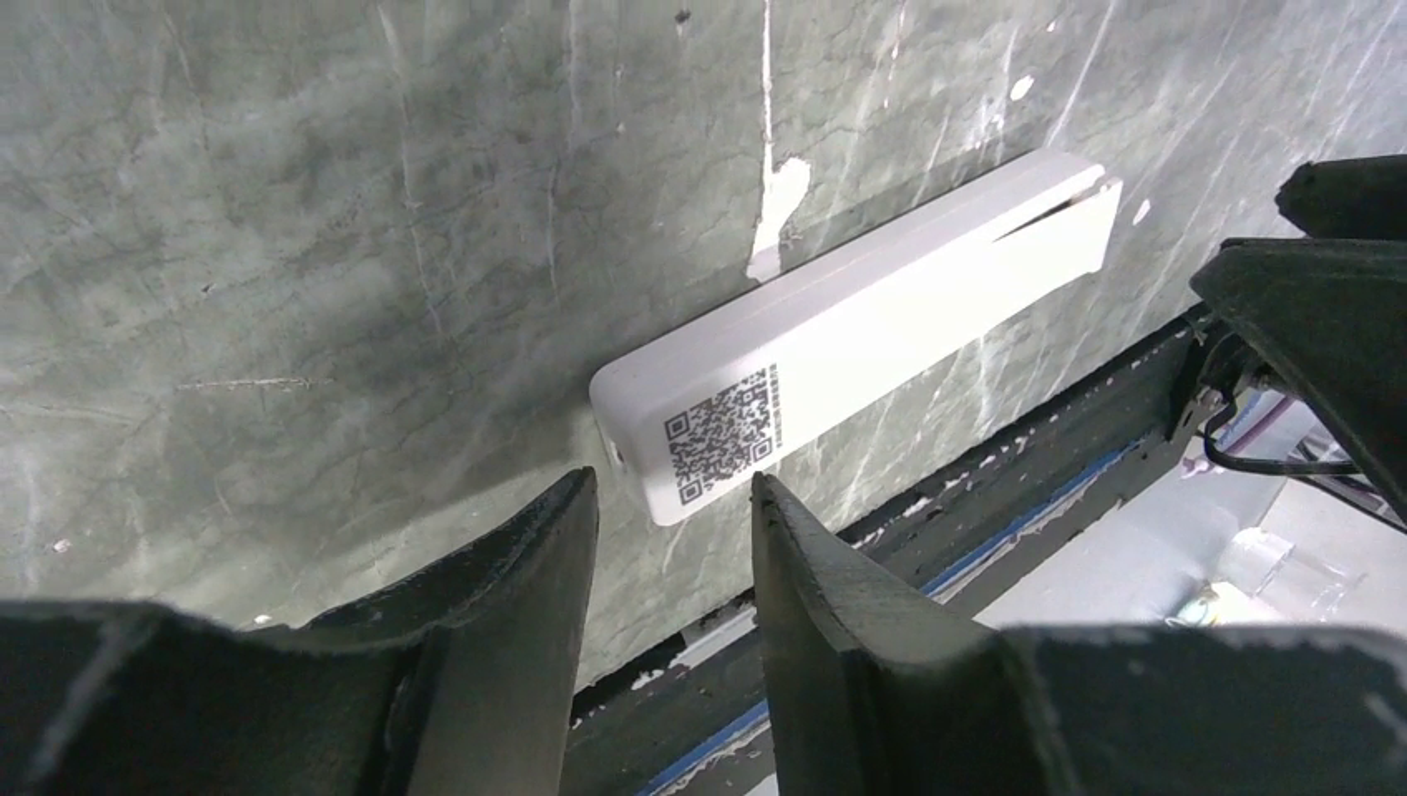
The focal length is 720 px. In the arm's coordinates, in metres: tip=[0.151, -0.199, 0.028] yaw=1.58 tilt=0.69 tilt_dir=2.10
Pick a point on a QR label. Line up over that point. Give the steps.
QR label: pixel (725, 435)
Going straight down, the gripper lands at: (668, 482)
Gap right in the image ≈ 0.014 m
Gap up in the image ≈ 0.007 m
Image right, in the arm's axes = (cos(yaw), sin(yaw)) = (cos(1.58), sin(1.58)) = (-0.009, 1.000)
Image up, in the arm's axes = (-sin(yaw), cos(yaw)) = (-1.000, -0.009)
Move = gap right × image right + gap up × image up = 0.014 × (-0.009, 1.000) + 0.007 × (-1.000, -0.009) = (-0.007, 0.014) m
Goal = tip + move = (0.151, -0.199) + (-0.007, 0.014) = (0.144, -0.185) m
Length of the move = √((-0.007)² + 0.014²) = 0.016 m
Lined up to begin with (within 0.02 m)? 0.016 < 0.02, so yes
